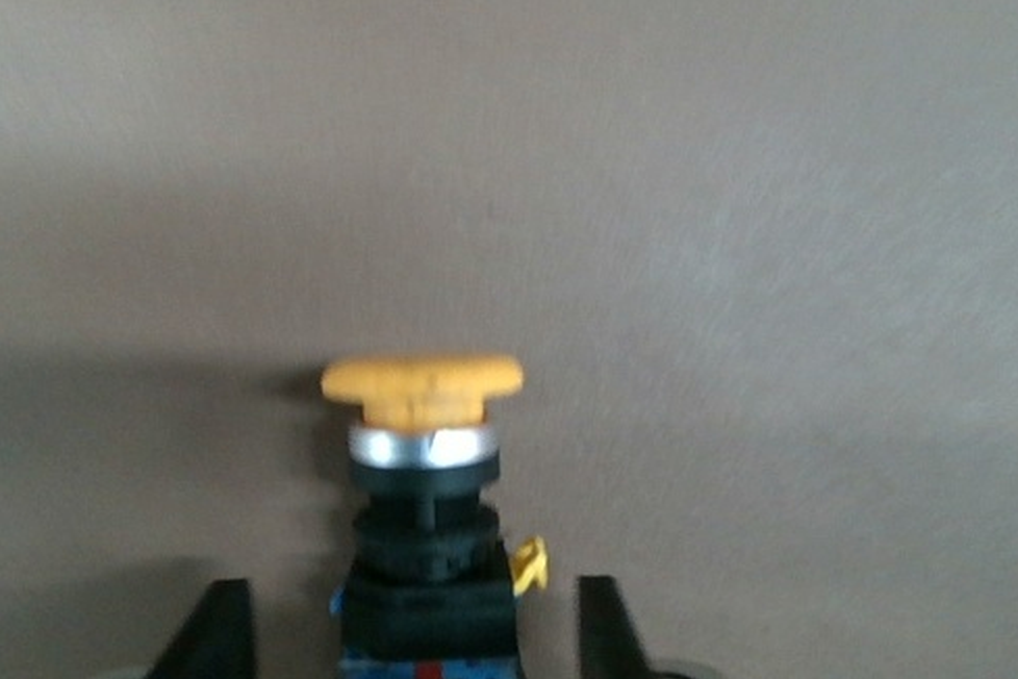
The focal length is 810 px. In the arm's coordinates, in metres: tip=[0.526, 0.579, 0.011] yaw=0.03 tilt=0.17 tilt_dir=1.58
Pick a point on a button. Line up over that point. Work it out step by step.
Button: pixel (425, 613)
Going straight down, the gripper lands at: (414, 609)
Error right in the picture: about 0.002 m
Error up in the picture: about 0.004 m
Picture right, in the arm's axes = (cos(yaw), sin(yaw)) = (cos(0.03), sin(0.03)) = (1.000, 0.030)
Picture up, in the arm's axes = (-sin(yaw), cos(yaw)) = (-0.030, 1.000)
Move = error right * picture right + error up * picture up = 0.002 * (1.000, 0.030) + 0.004 * (-0.030, 1.000) = (0.002, 0.004) m
New position = tip + move = (0.526, 0.579) + (0.002, 0.004) = (0.528, 0.583) m
Length of the move = sqrt(0.002^2 + 0.004^2) = 0.004 m
Already lined up (within 0.02 m)? 0.004 < 0.02, so yes
